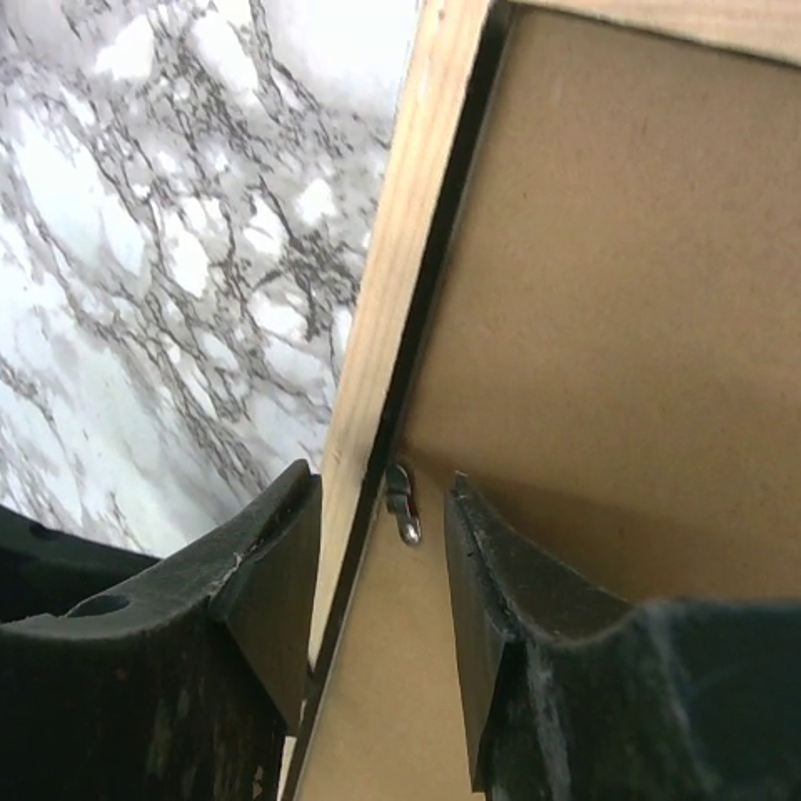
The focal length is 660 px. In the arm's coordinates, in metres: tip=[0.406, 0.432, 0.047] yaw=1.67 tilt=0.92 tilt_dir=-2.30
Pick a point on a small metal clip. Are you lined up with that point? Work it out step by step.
Small metal clip: pixel (397, 483)
Spot straight below the gripper: (423, 473)
Gap right in the image: about -0.007 m
Gap up in the image: about -0.004 m
Image right, in the arm's axes = (cos(yaw), sin(yaw)) = (cos(1.67), sin(1.67)) = (-0.099, 0.995)
Image up, in the arm's axes = (-sin(yaw), cos(yaw)) = (-0.995, -0.099)
Move = gap right * image right + gap up * image up = -0.007 * (-0.099, 0.995) + (-0.004) * (-0.995, -0.099) = (0.005, -0.007) m
New position = tip + move = (0.406, 0.432) + (0.005, -0.007) = (0.411, 0.425) m
Length of the move = sqrt(0.005^2 + (-0.007)^2) = 0.009 m
Lined up (within 0.02 m)? 0.009 < 0.02, so yes
